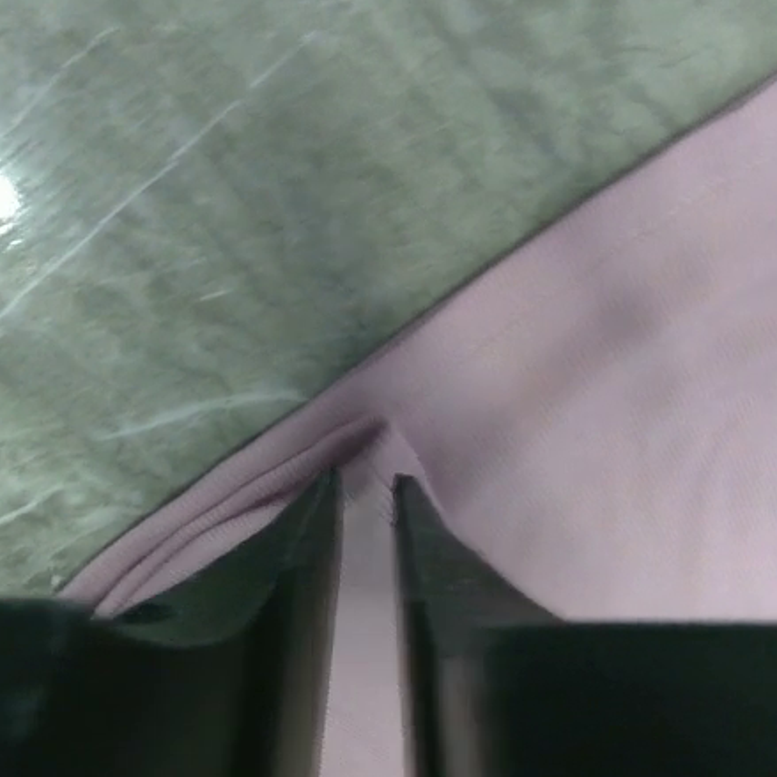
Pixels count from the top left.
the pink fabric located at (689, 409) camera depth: 19.8 cm
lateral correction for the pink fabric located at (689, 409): right
